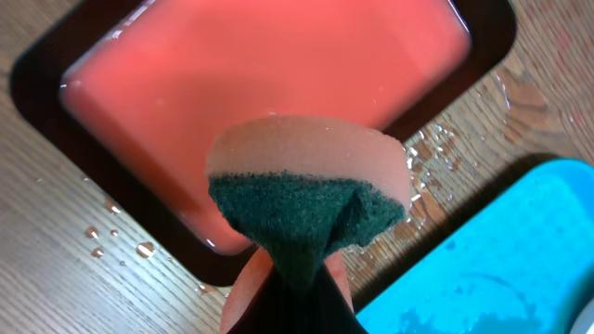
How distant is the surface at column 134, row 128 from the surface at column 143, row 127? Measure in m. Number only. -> 0.006
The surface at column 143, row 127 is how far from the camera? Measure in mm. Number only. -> 211
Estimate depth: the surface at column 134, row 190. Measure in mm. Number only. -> 204
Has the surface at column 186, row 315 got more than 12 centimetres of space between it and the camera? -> yes
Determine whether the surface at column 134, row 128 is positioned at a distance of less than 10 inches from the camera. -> yes
